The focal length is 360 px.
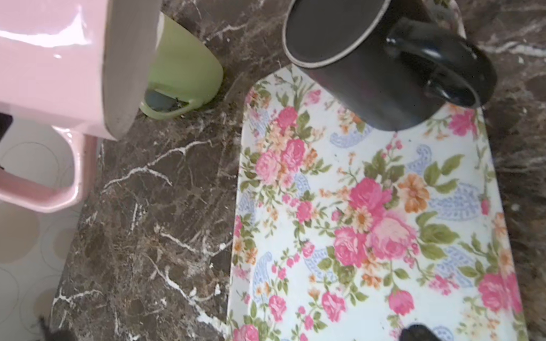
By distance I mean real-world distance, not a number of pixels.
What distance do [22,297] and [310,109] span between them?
65.8cm

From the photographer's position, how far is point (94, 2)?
0.089 meters

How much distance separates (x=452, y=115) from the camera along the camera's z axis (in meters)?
0.252

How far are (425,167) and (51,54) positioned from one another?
0.232 m

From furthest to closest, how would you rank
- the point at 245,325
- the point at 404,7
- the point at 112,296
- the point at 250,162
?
the point at 112,296 > the point at 250,162 > the point at 245,325 > the point at 404,7

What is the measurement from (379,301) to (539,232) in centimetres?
9.8

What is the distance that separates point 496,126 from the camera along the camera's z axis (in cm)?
23.6

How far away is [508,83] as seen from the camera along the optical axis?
0.238 metres

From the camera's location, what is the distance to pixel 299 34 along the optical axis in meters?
0.231

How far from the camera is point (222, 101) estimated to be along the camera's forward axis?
0.449m

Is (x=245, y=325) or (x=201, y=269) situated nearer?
(x=245, y=325)

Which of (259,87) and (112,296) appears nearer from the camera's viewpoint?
(259,87)

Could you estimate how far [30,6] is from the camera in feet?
0.279

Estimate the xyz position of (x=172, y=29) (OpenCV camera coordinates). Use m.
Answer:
(-0.116, -0.152, 0.392)

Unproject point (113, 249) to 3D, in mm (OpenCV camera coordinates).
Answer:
(-243, 111, 534)

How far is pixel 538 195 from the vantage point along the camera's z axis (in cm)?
21.4

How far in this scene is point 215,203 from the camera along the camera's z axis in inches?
15.76

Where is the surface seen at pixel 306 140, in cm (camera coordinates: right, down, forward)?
(2.9, -2.7, 33.2)

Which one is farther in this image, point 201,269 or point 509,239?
point 201,269

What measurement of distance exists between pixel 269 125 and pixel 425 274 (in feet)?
0.644

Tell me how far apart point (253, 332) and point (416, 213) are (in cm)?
16.3

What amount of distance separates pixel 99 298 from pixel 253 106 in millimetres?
361

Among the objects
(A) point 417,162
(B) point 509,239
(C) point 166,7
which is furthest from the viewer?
(C) point 166,7
